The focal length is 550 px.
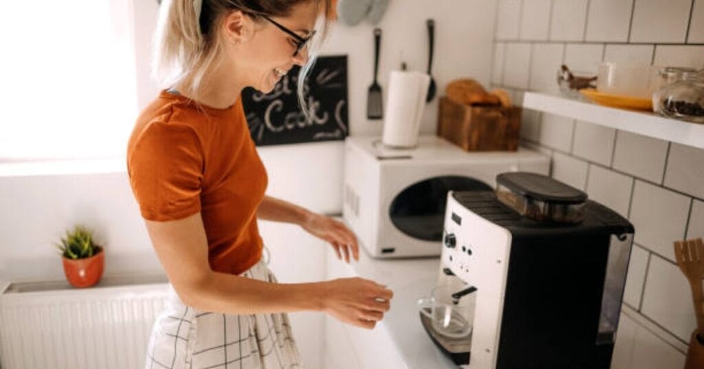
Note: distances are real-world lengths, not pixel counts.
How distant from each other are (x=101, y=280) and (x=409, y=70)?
1164mm

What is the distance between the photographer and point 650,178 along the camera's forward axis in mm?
1188

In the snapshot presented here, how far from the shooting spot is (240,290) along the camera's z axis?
0.88 meters

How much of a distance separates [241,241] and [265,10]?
1.41ft

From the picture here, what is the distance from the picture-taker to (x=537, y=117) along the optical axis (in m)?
1.61

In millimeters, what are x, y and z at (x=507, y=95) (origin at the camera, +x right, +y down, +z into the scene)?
(455, -260, 1603)

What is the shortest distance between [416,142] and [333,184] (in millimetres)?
331

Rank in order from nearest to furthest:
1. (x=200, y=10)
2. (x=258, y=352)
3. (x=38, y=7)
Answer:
1. (x=200, y=10)
2. (x=258, y=352)
3. (x=38, y=7)

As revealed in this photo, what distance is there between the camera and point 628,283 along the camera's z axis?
127 cm

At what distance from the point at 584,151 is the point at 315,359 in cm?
113

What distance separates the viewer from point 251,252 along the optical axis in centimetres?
107

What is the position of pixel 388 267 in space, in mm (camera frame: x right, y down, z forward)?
(98, 221, 1467)

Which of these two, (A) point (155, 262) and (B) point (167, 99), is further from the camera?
(A) point (155, 262)

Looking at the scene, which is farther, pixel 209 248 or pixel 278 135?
pixel 278 135

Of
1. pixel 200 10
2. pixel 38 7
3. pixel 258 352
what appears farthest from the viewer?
pixel 38 7

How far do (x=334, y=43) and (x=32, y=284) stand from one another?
116cm

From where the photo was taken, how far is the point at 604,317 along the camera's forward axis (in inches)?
38.9

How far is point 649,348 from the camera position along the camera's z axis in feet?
3.71

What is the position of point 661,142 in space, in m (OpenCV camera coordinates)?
(0.65, -0.09, 1.15)

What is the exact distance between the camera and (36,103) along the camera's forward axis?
63.7 inches

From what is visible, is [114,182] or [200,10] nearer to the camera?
[200,10]

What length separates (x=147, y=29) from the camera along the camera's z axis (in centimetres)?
157

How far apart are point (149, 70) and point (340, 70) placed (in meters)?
0.57
